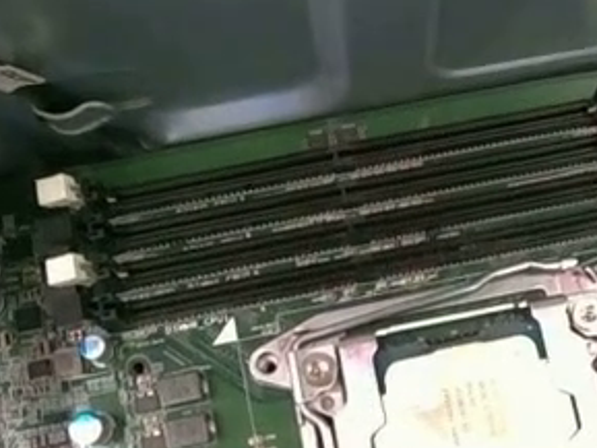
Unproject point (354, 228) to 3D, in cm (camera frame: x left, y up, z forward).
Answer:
(-1.5, -0.1, 21.5)

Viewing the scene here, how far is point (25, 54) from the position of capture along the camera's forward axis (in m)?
0.190

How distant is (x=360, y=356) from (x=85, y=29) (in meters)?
0.095

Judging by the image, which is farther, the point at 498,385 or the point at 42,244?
the point at 42,244

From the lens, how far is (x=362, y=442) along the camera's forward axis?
19.5 centimetres

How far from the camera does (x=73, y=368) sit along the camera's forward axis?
8.39 inches

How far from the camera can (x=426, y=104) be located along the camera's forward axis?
22.6cm

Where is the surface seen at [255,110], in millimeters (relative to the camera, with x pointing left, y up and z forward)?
(11, 30, 228)

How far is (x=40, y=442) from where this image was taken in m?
0.210

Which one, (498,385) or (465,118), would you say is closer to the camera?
(498,385)

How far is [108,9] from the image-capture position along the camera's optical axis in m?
0.179

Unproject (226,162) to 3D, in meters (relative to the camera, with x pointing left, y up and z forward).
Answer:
(0.019, 0.016, 0.228)

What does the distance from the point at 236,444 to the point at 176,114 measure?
8.7 cm

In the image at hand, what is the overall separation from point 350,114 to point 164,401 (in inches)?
3.56

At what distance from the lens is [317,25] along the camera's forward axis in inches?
7.60

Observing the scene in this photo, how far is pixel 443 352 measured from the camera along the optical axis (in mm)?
199

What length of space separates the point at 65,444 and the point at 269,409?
0.169ft

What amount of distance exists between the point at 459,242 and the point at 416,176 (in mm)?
21

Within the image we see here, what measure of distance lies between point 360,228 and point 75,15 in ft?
0.270

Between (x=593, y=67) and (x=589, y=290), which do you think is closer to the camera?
(x=589, y=290)

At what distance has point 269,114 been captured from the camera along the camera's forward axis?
0.229 metres
